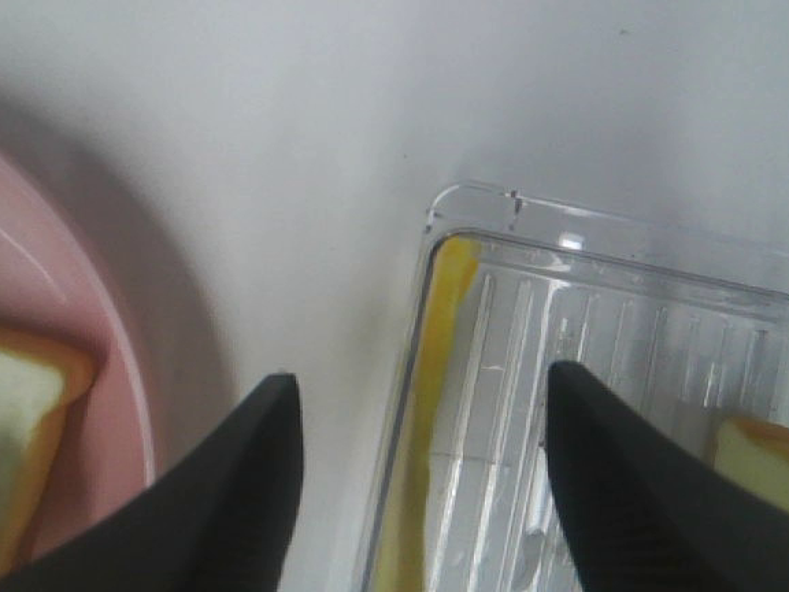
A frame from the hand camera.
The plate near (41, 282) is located 0.117 metres from the end effector's fingertips.
